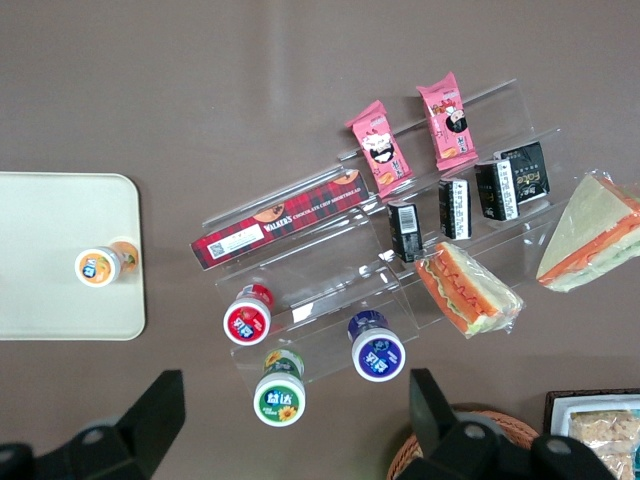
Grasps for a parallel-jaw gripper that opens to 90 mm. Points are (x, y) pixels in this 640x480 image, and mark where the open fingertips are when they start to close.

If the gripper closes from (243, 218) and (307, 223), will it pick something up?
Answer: No

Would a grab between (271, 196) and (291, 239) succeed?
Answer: Yes

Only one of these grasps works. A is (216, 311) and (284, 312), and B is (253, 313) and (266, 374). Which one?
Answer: A

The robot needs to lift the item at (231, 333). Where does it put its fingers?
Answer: [[222, 304], [278, 326]]

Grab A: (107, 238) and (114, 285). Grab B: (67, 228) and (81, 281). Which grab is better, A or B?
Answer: A

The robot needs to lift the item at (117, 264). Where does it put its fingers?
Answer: [[95, 239], [118, 286]]

